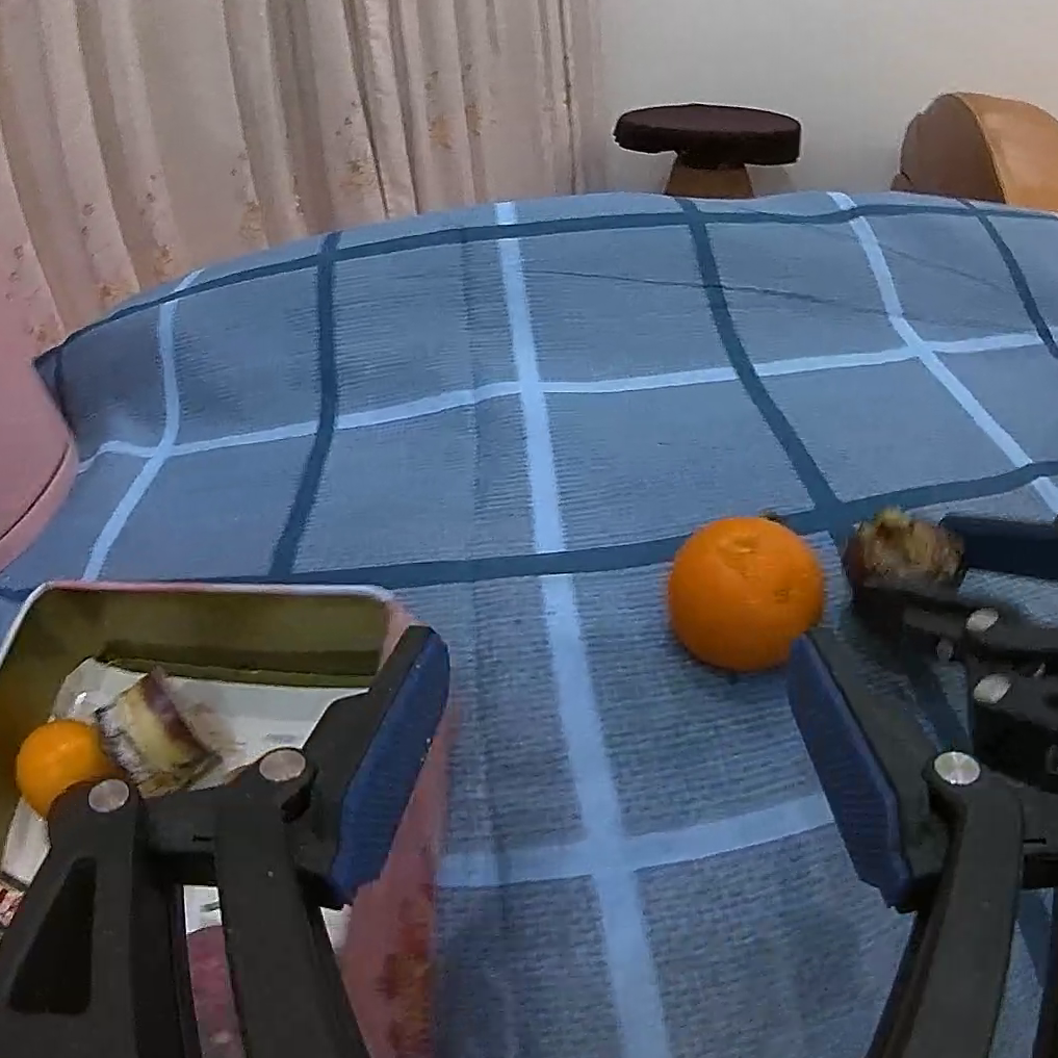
Q1. The orange near [746, 594] from the pink tin near [390, 901], distance?
A1. 118 mm

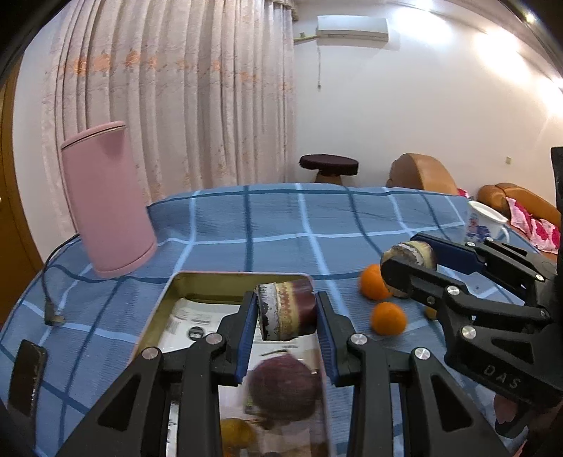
Q2. The tin near [211, 280] from the mottled fruit near [287, 309], distance?
A2. 141 mm

